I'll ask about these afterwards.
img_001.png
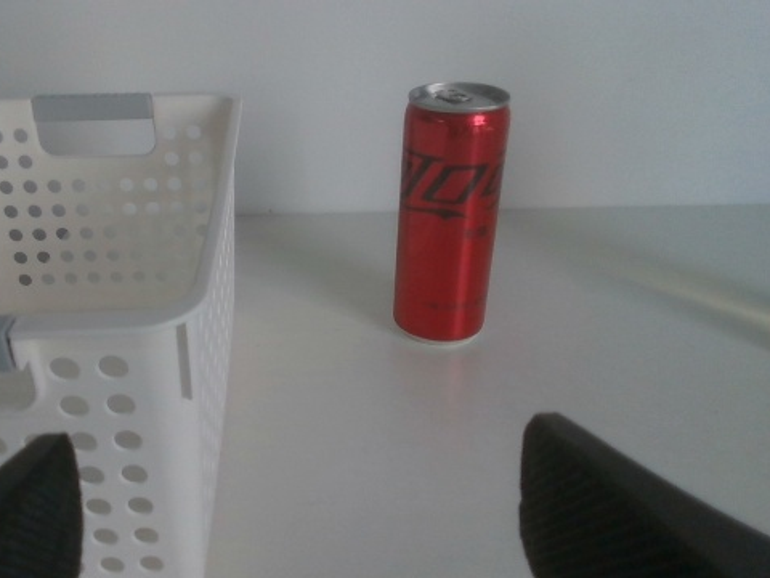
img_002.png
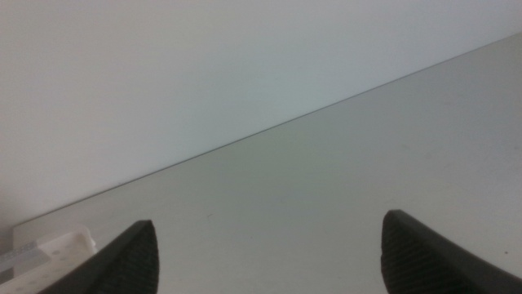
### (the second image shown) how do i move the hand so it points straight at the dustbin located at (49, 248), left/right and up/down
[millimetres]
left: 237 mm, then down: 179 mm

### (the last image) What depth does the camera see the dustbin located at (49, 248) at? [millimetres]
~410 mm

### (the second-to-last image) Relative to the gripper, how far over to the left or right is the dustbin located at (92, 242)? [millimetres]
left: 131 mm

